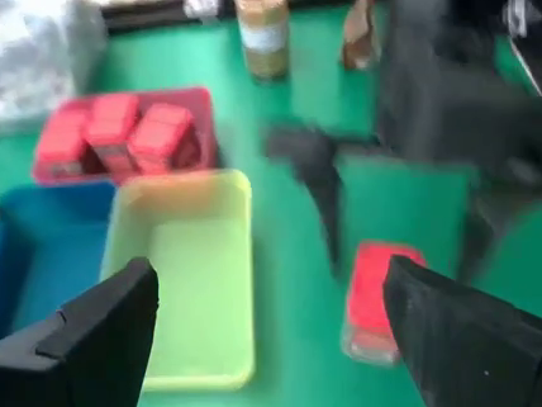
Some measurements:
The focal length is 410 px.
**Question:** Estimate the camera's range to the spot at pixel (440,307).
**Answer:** Its depth is about 83 mm.

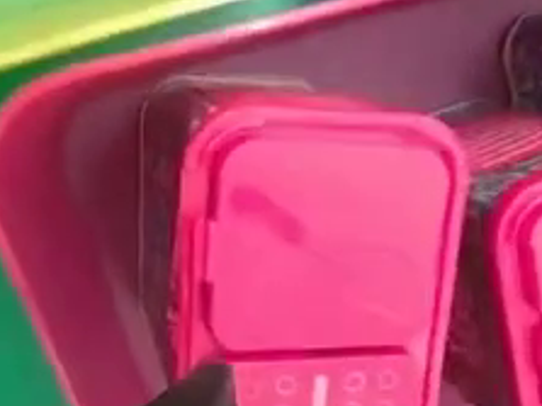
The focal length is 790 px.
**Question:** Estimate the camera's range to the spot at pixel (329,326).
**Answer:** Its depth is about 120 mm.

